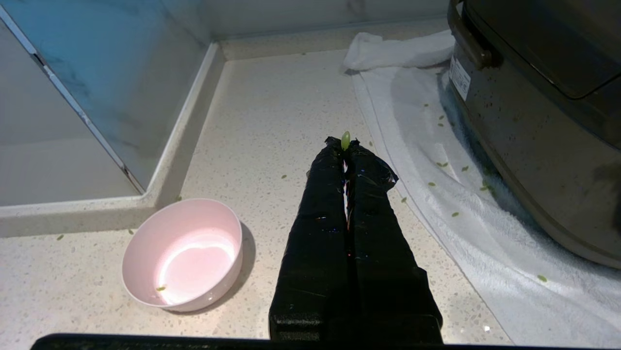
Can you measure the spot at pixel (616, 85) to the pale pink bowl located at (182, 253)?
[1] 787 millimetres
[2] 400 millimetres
[2]
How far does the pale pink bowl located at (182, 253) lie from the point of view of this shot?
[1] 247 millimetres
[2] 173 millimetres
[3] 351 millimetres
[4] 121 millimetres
[3]
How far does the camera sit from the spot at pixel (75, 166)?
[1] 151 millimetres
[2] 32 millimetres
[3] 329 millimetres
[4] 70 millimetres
[3]
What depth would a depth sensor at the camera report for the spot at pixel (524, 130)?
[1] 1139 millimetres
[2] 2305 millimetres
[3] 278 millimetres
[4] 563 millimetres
[3]
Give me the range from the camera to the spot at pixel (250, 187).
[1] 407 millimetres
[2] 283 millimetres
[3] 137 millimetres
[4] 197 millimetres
[1]
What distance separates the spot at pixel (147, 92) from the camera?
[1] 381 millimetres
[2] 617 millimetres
[1]
